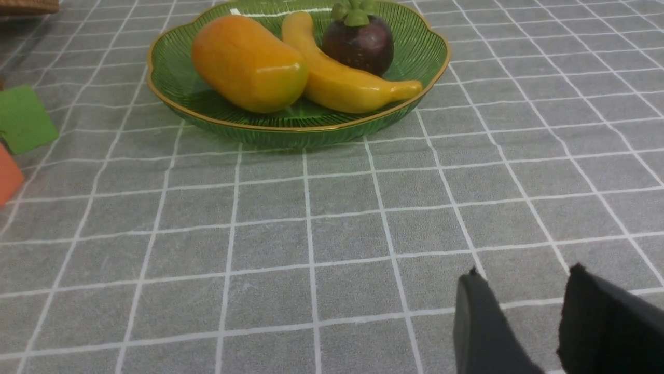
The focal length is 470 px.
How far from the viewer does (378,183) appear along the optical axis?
13.01 inches

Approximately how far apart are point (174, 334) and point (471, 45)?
0.398m

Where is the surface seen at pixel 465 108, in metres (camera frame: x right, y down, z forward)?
(0.104, -0.074, 0.400)

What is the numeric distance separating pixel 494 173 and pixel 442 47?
13.1 centimetres

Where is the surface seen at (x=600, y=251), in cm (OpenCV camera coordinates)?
(15.3, 3.3, 28.1)

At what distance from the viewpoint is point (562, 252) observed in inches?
11.05

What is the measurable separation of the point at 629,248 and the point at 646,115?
0.161 m

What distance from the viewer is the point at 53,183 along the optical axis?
340 mm

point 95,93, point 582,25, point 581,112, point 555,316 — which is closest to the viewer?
point 555,316

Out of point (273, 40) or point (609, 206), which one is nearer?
point (609, 206)

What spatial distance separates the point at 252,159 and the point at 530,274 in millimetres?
207

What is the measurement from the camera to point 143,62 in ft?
1.580

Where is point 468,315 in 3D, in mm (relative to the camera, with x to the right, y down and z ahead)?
(25, 23, 92)

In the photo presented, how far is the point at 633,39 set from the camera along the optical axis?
48.8 centimetres

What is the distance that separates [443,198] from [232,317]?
15.6 centimetres

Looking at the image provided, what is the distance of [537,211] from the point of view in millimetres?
306

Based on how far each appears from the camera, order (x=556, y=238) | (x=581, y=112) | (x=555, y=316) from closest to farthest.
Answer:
(x=555, y=316), (x=556, y=238), (x=581, y=112)

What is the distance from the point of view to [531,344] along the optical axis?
23.7 centimetres

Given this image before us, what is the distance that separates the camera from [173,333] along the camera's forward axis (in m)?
0.248

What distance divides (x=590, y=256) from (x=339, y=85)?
0.691 feet

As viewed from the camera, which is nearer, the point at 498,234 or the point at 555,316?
the point at 555,316

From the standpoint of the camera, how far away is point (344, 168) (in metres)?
0.344

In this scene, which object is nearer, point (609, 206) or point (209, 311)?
point (209, 311)
